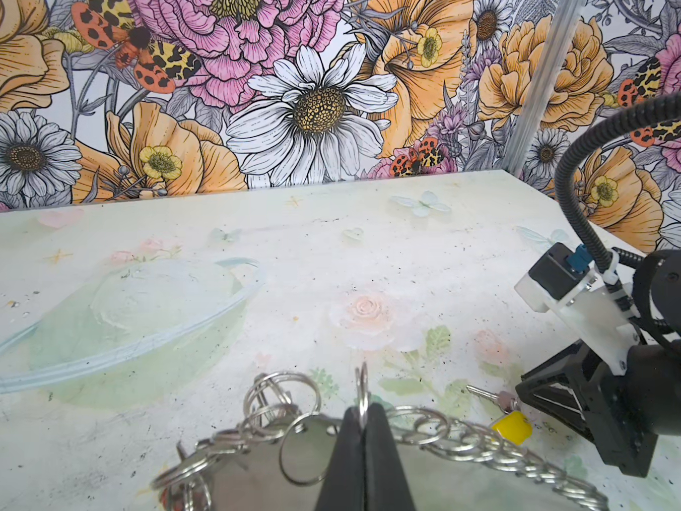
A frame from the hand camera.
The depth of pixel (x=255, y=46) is 54.4 cm.
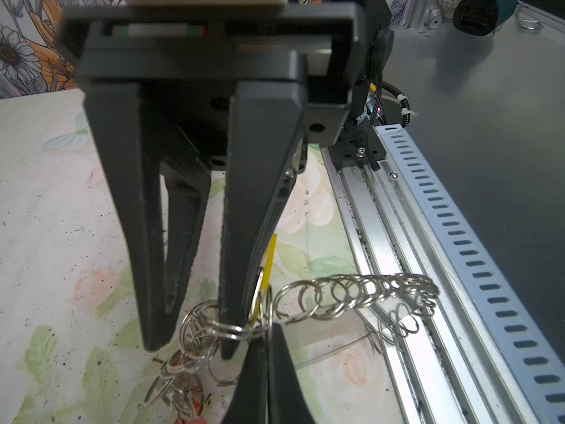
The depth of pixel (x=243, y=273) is 7.1 cm.
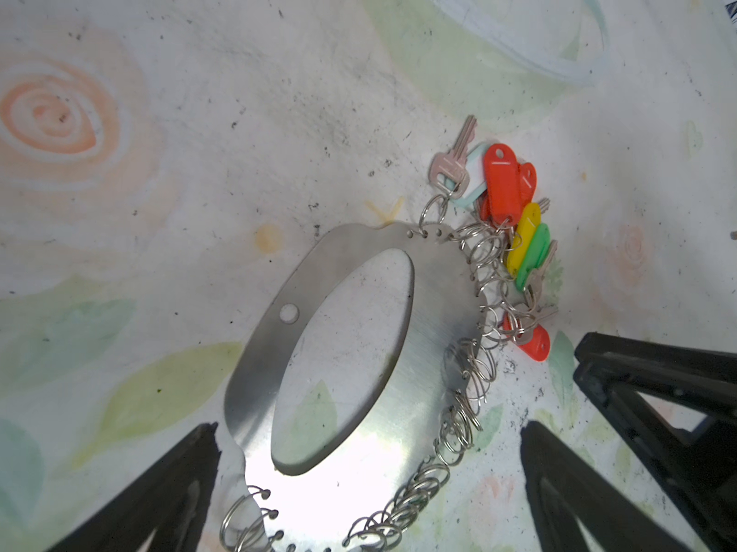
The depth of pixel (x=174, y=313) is 12.7 cm.
